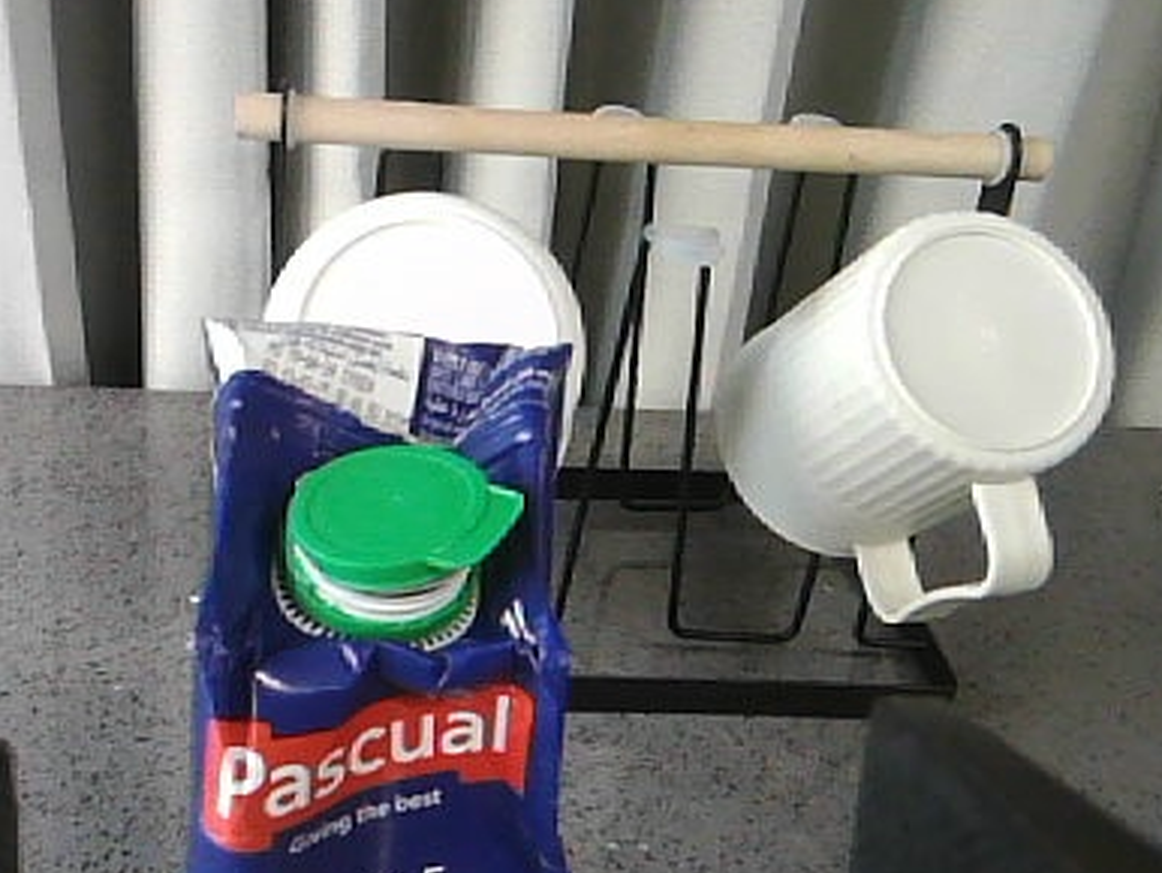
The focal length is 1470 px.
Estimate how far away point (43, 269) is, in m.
0.59
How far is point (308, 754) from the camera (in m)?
0.21
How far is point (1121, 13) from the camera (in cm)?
59.9
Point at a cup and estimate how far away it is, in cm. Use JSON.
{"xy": [913, 398], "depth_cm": 38.5}
